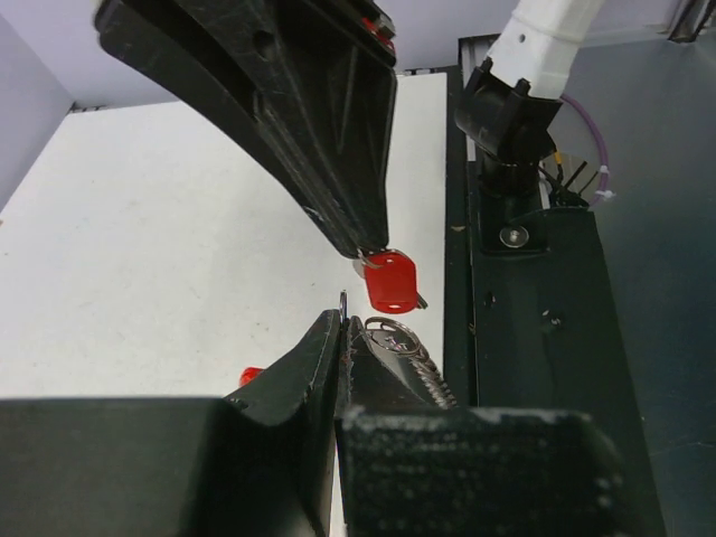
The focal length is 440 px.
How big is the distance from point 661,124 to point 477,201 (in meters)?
0.249

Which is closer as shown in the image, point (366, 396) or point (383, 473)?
point (383, 473)

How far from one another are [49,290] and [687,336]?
2.450 feet

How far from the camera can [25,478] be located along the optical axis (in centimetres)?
3.0

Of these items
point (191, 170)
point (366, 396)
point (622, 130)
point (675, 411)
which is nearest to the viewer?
point (366, 396)

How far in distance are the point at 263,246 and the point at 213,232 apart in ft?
0.272

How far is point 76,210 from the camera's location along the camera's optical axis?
2.200ft

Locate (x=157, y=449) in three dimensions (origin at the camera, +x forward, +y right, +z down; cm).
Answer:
(3.2, -1.4, 1.3)

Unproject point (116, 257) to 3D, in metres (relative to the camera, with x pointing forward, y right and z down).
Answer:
(0.599, -0.327, -0.022)

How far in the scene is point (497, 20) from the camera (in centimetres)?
66.5

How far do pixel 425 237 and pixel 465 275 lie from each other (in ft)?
0.219

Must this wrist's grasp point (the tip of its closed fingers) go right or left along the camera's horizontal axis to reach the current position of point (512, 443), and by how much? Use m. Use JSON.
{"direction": "right", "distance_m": 0.016}

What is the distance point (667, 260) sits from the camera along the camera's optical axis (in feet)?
1.447

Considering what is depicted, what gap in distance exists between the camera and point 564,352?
1.352 ft

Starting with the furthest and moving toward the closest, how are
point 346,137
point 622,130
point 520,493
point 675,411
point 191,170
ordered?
point 191,170
point 622,130
point 675,411
point 346,137
point 520,493

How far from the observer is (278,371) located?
94 millimetres

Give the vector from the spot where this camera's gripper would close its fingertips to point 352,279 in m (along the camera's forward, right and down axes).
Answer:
(0.354, 0.002, -0.011)

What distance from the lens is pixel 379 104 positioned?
0.181 metres

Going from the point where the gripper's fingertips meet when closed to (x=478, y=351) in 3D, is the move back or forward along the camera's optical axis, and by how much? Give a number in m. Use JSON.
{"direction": "forward", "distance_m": 0.282}

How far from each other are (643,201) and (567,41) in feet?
0.707

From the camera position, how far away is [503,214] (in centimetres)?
49.8

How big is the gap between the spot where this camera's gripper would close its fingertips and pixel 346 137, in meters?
0.069

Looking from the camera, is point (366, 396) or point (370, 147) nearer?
point (366, 396)

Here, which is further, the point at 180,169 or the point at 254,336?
the point at 180,169

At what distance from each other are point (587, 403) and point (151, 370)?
0.447 m

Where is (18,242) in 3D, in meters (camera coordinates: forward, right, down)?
(0.660, -0.512, -0.048)

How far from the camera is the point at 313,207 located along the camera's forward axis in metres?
0.172
